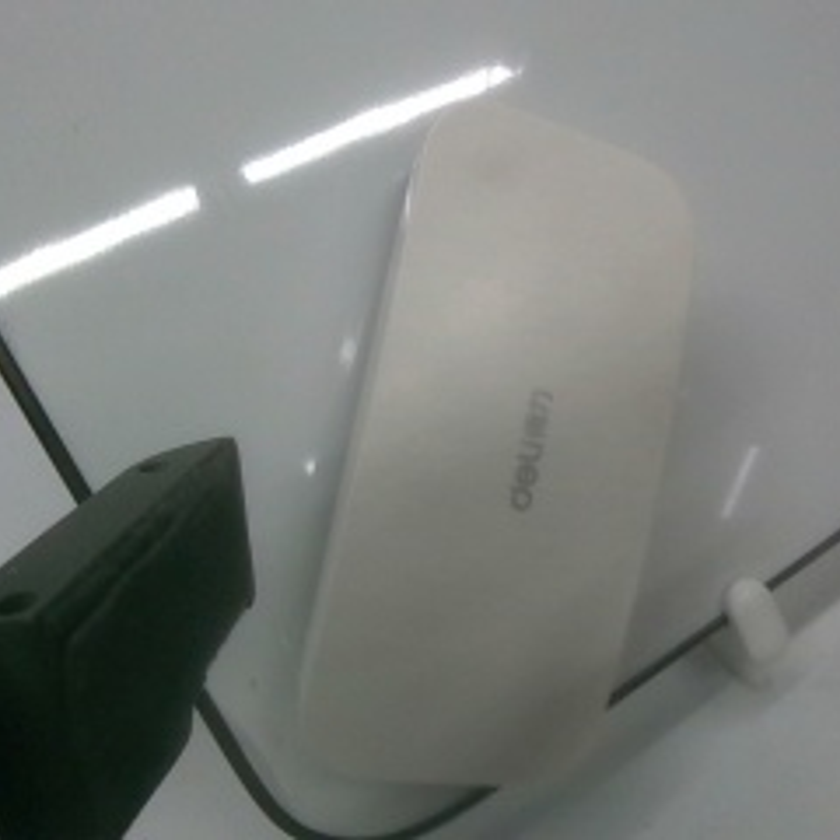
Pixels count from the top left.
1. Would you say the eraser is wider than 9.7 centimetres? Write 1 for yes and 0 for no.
0
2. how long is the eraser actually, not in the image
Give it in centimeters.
13.2 centimetres
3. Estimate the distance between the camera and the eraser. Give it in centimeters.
14.1 centimetres
